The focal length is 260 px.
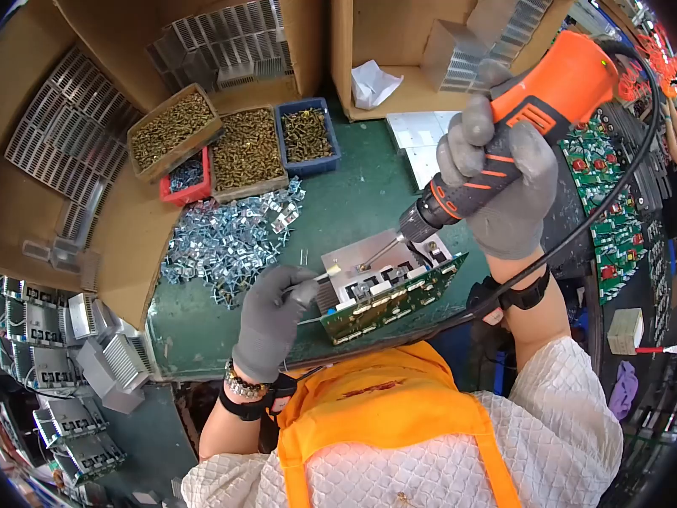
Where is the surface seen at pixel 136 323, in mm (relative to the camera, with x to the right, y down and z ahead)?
(-382, 138, 371)

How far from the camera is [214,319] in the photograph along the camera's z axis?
0.391m

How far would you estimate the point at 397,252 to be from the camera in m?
0.322

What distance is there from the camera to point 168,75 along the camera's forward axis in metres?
0.355

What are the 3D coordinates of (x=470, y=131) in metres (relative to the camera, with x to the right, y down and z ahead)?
(0.079, -0.072, 0.127)

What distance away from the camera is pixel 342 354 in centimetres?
40.4

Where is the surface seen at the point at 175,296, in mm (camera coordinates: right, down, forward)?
(-290, 79, 395)

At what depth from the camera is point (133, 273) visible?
1.461 ft

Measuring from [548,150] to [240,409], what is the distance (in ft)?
1.254

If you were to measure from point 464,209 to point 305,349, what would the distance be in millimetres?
328

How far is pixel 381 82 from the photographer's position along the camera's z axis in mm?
466

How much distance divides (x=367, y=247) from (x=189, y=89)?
1.462ft

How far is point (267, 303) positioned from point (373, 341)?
0.212 metres

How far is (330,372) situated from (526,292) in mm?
374

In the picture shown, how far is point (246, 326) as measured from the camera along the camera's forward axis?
265 millimetres

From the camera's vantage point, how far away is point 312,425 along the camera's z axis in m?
0.222

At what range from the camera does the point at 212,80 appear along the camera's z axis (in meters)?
0.436
